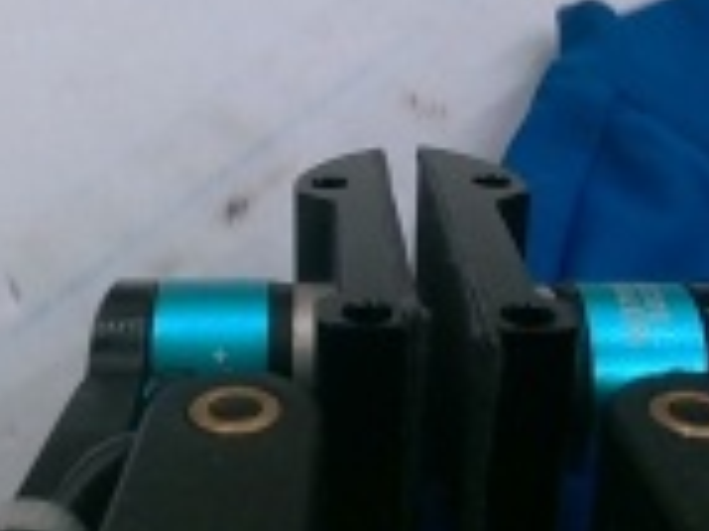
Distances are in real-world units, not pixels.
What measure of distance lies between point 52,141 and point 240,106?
0.026 meters

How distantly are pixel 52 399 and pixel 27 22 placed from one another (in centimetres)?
5.6

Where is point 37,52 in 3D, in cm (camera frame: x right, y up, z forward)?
(-4.4, 2.9, 14.6)

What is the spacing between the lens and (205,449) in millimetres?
70

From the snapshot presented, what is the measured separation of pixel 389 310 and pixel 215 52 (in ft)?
0.254

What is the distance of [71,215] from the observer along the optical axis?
0.444ft

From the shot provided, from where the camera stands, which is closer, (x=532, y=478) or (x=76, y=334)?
(x=532, y=478)

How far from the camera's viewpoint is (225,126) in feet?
0.479

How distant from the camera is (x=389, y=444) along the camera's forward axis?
0.085 m

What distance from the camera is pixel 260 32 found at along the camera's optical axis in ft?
0.508

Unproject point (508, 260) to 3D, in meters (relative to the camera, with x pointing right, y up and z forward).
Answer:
(0.013, 0.000, 0.091)

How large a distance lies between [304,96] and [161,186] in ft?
0.083

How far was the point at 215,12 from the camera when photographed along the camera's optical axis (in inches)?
6.10

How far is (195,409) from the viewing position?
75 millimetres

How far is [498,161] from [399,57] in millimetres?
23

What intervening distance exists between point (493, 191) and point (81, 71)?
0.222ft

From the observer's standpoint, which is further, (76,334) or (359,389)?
(76,334)

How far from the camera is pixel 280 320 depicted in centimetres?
8.8

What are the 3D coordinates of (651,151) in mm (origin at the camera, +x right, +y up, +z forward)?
(41, 16, 151)

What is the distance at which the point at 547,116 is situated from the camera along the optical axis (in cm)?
15.1
